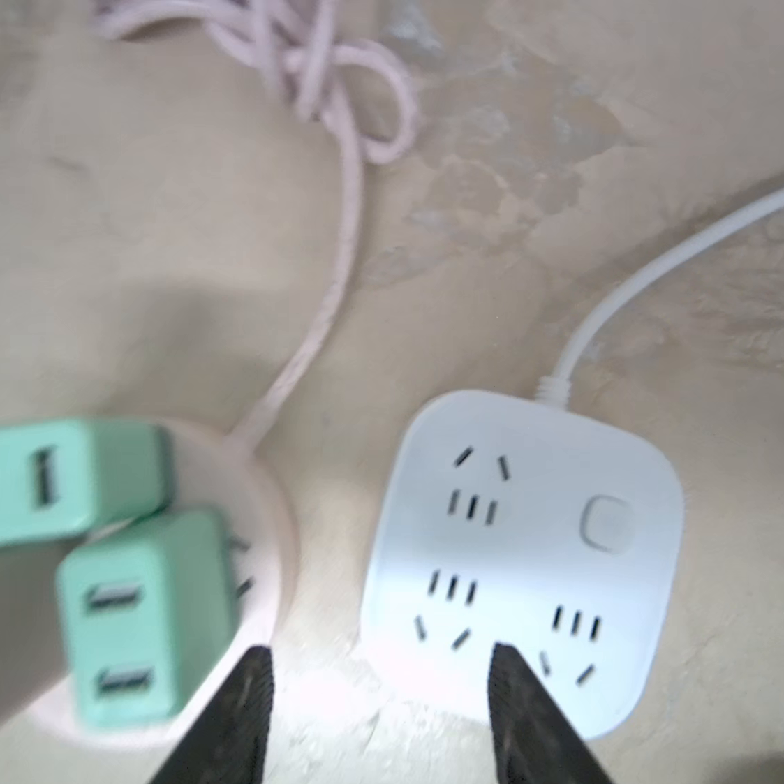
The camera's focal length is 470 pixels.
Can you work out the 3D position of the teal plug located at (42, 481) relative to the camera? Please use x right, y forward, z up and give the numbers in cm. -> (-7.9, 10.9, -1.5)
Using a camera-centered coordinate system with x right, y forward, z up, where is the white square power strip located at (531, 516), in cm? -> (4.9, 15.3, -3.1)
